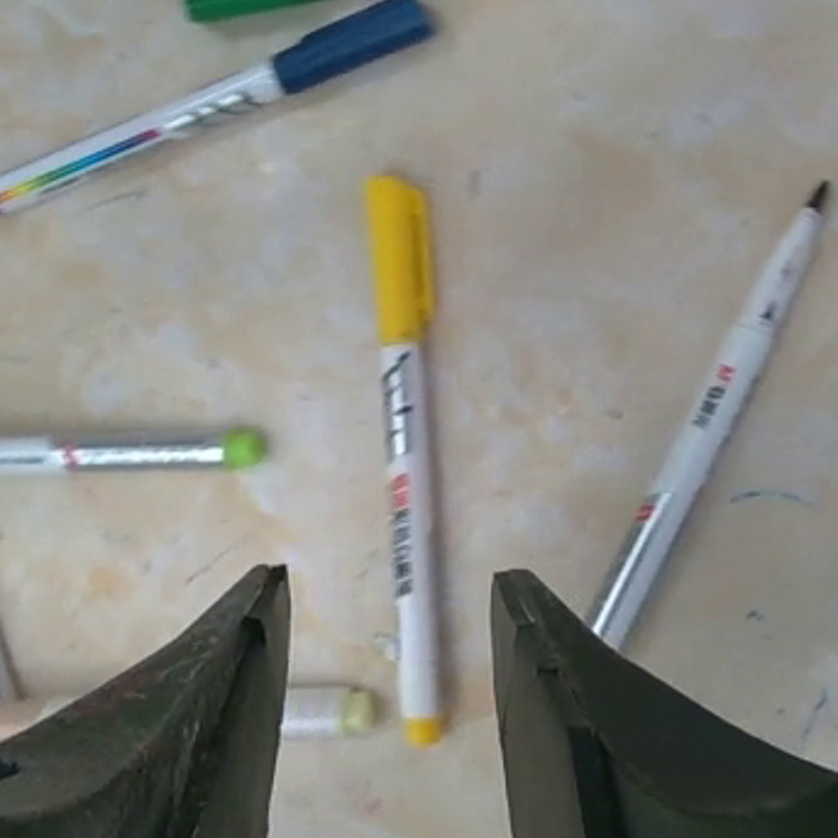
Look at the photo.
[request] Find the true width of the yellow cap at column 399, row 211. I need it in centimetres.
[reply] 1.5 centimetres.
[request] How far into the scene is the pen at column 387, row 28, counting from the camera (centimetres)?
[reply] 23.3 centimetres.
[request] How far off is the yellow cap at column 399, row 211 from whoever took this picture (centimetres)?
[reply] 23.5 centimetres.
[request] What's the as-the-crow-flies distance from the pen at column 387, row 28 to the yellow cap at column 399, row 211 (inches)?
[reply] 1.8 inches.
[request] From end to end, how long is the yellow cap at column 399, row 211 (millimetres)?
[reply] 39 millimetres.
